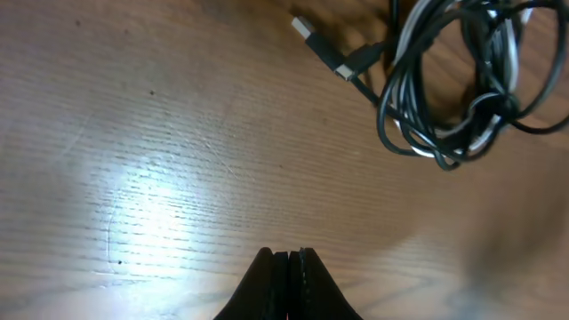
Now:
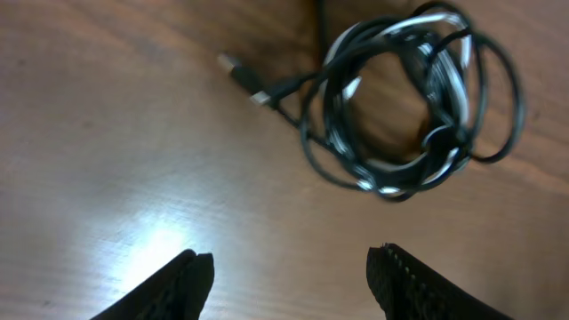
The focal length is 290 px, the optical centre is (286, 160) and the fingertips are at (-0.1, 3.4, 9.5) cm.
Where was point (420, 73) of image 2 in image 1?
[483, 40]
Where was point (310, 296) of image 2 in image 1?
[349, 243]
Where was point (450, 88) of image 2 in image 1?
[506, 55]
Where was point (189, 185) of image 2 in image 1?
[250, 151]
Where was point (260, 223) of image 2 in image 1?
[314, 184]
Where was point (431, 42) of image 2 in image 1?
[501, 7]
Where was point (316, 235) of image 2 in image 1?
[362, 192]
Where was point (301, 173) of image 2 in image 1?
[352, 138]
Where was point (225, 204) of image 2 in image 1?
[281, 168]
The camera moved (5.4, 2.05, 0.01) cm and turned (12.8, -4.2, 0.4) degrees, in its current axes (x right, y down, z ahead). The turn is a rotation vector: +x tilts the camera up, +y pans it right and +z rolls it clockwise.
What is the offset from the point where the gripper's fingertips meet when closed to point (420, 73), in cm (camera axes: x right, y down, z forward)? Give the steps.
Match in image 1: (483, 40)
Lens distortion: small
Without the rotation = (483, 40) rotated by (-12.8, 4.2, -0.4) degrees = (501, 105)
Parallax in x = 501 - 420 = 81 px
Pixels from centre = 501 - 286 = 215 px
Depth = (focal length · move right - pixels from centre · move ahead) / parallax = (290 · 5.4 - 215 · 0.01) / 81 = (1566 - 2.15) / 81 = 1563.85 / 81 = 19.3 cm
Right of the camera ≈ 9.1 cm
Down from the camera ≈ -5.9 cm
Offset = (right, down, depth) - fingertips = (9.1, -5.9, 19.3) - (-0.1, 3.4, 9.5) = (9.2, -9.3, 9.8) cm
Between the fingers? no
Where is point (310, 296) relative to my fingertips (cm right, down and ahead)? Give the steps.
Match in image 1: (349, 243)
Lens distortion: small
Without the rotation = (349, 243) rotated by (-12.8, 4.2, -0.4) degrees = (380, 321)
Parallax in x = 380 - 310 = 70 px
Pixels from centre = 380 - 286 = 94 px
Depth = (focal length · move right - pixels from centre · move ahead) / parallax = (290 · 5.4 - 94 · 0.01) / 70 = (1566 - 0.94) / 70 = 1565.06 / 70 = 22.4 cm
Right of the camera = (x - centre x) · depth / focal length = (310 - 286) · 22.4 / 290 = 1.9 cm
Down from the camera = (y - centre y) · depth / focal length = (296 - 160) · 22.4 / 290 = 10.5 cm
Offset = (right, down, depth) - fingertips = (1.9, 10.5, 22.4) - (-0.1, 3.4, 9.5) = (2.0, 7.1, 12.9) cm
Between the fingers? no
